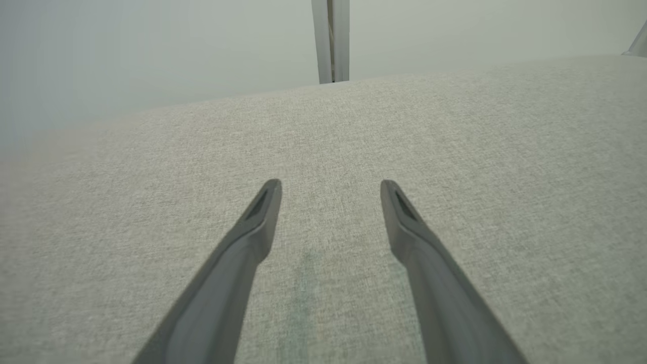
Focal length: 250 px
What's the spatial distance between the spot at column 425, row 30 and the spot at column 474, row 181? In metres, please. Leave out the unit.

0.557

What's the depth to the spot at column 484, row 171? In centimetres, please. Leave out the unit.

17.2

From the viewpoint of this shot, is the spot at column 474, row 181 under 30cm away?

Yes.

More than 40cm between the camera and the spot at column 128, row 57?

Yes.

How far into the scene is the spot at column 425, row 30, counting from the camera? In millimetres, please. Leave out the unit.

579

